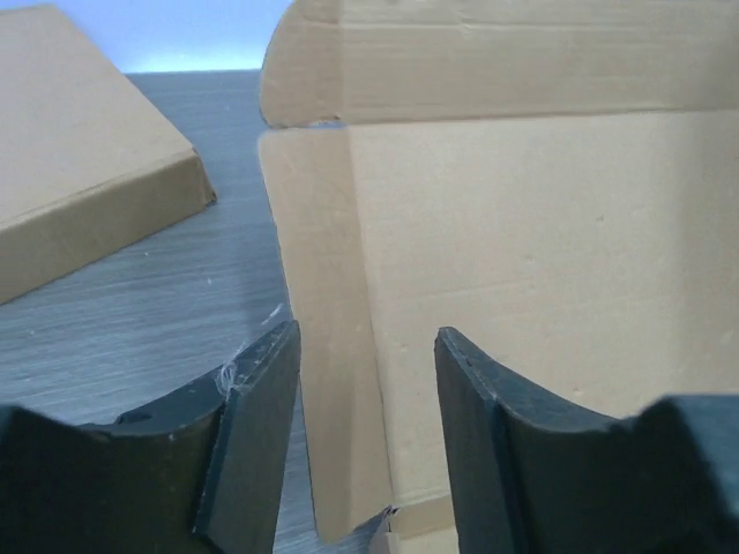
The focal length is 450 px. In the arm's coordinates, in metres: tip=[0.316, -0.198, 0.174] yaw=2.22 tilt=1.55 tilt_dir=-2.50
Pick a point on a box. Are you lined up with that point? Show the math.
Box: at (522, 181)
Where the gripper would land if it went straight down: (343, 400)
Gap right in the picture ≈ 0.083 m
Gap up in the picture ≈ 0.104 m
Picture right, in the arm's axes = (cos(yaw), sin(yaw)) = (cos(2.22), sin(2.22)) = (-0.605, 0.797)
Picture up, in the arm's axes = (-sin(yaw), cos(yaw)) = (-0.797, -0.605)
Move = gap right · picture right + gap up · picture up = 0.083 · (-0.605, 0.797) + 0.104 · (-0.797, -0.605) = (-0.133, 0.003) m
Goal = tip + move = (0.316, -0.198) + (-0.133, 0.003) = (0.183, -0.195) m
Length of the move = √((-0.133)² + 0.003²) = 0.133 m
Lined up (within 0.02 m)? 0.133 ≥ 0.02, so no
